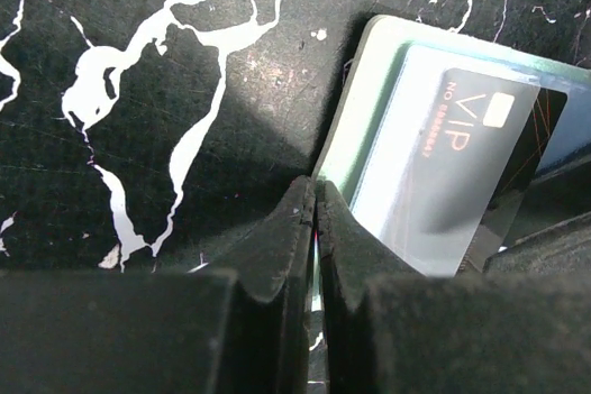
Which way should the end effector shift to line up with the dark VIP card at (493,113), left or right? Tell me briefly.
Hmm, right.

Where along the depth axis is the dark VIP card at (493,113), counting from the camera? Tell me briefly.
15.7 cm from the camera.

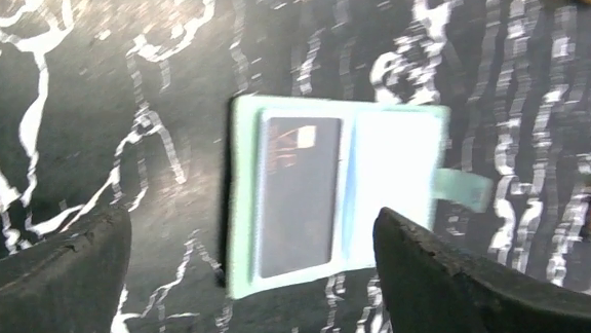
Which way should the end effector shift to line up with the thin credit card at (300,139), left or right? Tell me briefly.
Hmm, right.

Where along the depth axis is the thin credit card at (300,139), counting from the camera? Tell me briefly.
23.4 cm from the camera.

